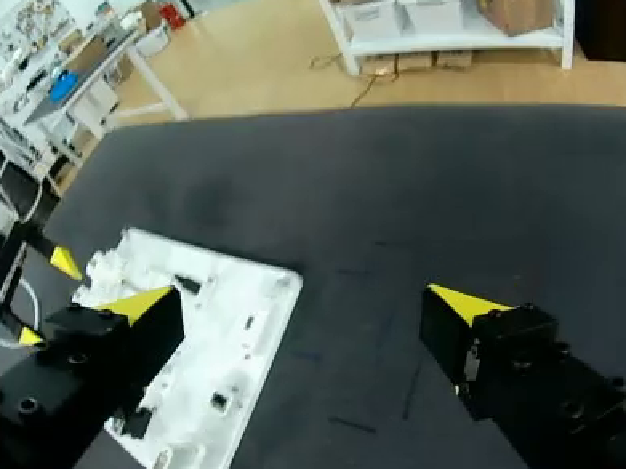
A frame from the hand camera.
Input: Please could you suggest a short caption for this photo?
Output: Robot gripper above a workshop table
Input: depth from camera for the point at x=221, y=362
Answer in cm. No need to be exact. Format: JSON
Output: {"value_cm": 29}
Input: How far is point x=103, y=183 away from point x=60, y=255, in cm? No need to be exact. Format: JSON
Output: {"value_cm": 33}
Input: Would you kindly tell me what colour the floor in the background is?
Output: The floor is a light tan colour.
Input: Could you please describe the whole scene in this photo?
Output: A black gripper with yellow-tipped fingers is held over a dark tabletop, with a flat white panel carrying several small parts on the left. Another yellow-tipped device is partly visible at the left edge. In the background there is a light tan floor, a cluttered workbench and a white shelf holding boxes.
